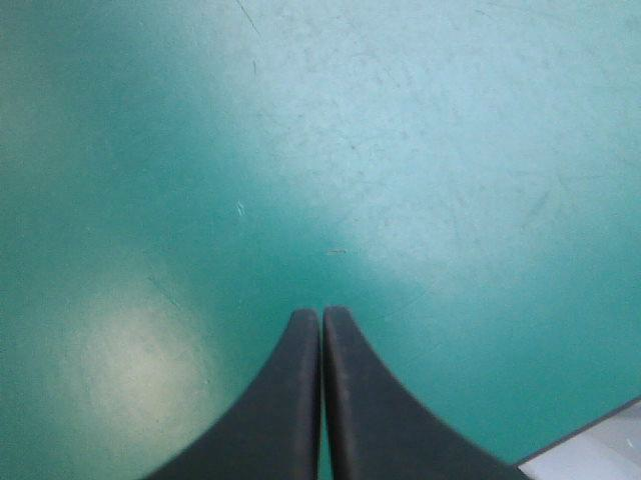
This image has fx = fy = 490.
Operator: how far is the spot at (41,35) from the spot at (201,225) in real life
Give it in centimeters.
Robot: Approx. 12.3 cm
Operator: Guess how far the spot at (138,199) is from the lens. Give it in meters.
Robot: Approx. 0.242 m
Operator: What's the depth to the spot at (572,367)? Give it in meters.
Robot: Approx. 0.234 m
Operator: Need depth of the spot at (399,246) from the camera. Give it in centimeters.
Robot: Approx. 23.8 cm
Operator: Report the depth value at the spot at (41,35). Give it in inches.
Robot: Approx. 9.7 in
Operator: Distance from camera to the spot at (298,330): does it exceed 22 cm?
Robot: Nope
